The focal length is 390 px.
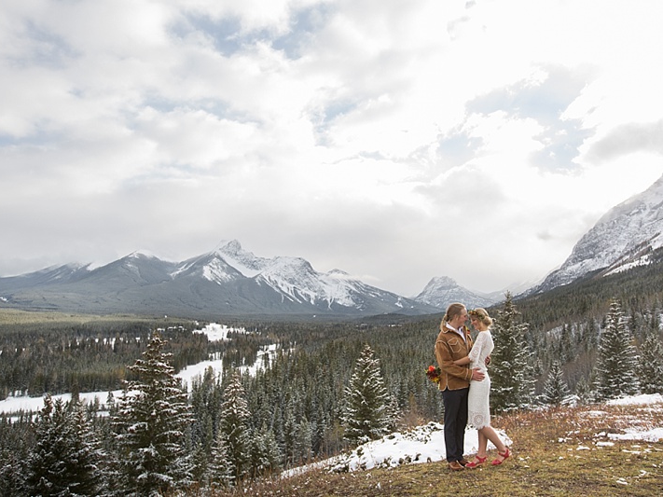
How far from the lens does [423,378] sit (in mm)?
72536

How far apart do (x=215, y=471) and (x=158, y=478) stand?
29.9 feet

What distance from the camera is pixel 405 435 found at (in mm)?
12708

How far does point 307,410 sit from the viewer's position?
78827mm

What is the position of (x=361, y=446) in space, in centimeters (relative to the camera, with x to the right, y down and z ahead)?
(98, 638, 1249)

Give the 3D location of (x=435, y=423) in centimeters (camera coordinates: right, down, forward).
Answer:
(399, 670, 1467)

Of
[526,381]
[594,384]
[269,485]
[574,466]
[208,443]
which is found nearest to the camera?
[574,466]

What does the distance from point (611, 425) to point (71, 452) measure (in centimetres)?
2506

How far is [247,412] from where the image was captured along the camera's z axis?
103ft

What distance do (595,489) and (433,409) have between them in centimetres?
6987

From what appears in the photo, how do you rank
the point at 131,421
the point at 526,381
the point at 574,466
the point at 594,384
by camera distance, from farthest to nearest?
the point at 594,384 > the point at 526,381 > the point at 131,421 > the point at 574,466

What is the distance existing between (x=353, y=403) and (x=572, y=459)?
83.2ft

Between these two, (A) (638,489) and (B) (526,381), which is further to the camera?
(B) (526,381)

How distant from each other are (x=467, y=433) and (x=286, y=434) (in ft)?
176

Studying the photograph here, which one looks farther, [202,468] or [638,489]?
[202,468]

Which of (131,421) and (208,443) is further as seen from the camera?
(208,443)

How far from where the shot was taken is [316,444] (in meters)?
68.5

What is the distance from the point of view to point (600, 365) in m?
33.4

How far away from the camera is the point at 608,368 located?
107 feet

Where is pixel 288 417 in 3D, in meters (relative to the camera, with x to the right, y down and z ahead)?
(-6.66, 26.81, 61.84)

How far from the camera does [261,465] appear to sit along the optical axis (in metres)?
34.1

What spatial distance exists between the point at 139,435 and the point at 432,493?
17.8 meters

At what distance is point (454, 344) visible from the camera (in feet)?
23.7
